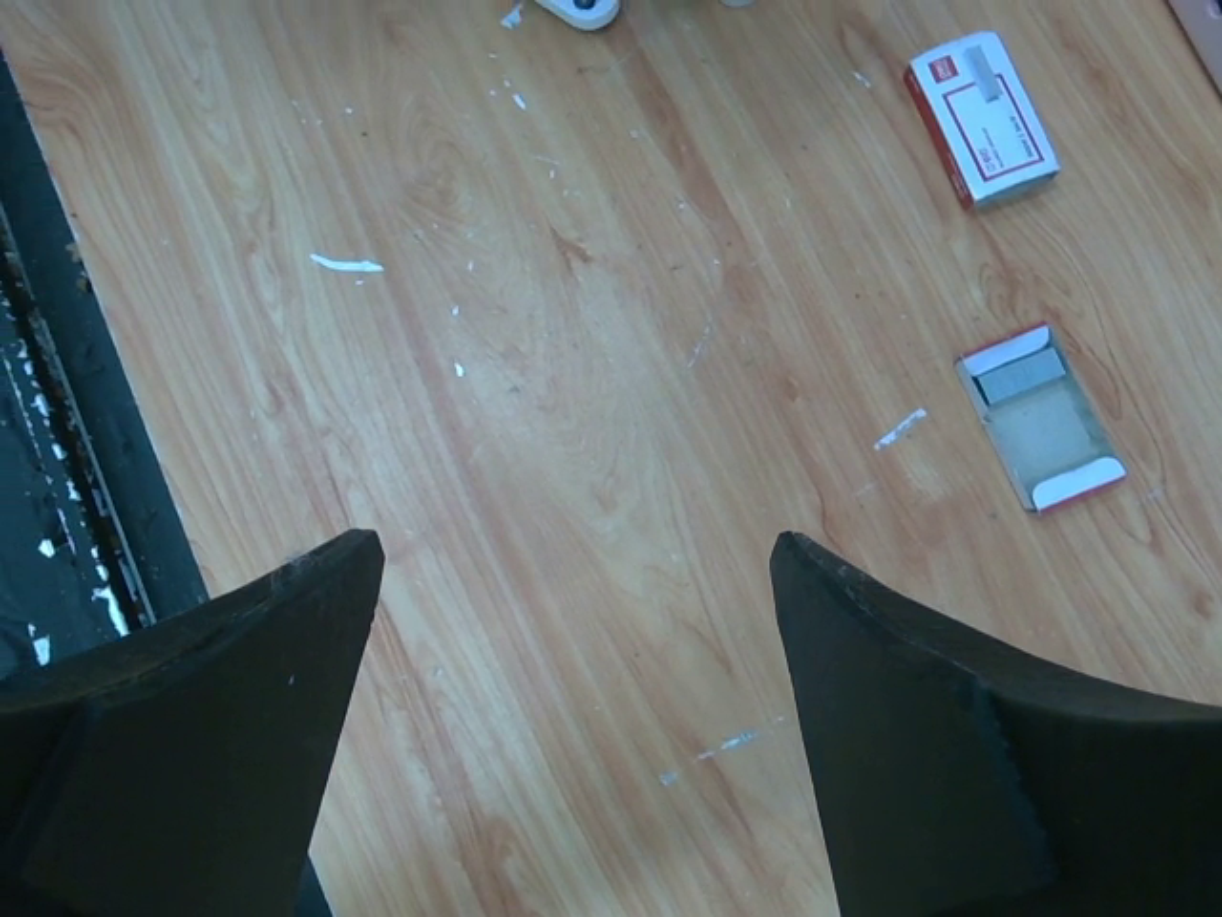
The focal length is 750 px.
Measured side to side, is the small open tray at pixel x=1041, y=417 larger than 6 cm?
nope

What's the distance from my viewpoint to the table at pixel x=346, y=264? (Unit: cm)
32.9 cm

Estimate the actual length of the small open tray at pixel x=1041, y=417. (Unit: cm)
6.7 cm

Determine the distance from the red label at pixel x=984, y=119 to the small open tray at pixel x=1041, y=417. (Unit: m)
0.126 m

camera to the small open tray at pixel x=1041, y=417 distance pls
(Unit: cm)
30.0 cm

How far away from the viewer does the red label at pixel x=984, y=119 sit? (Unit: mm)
307 mm

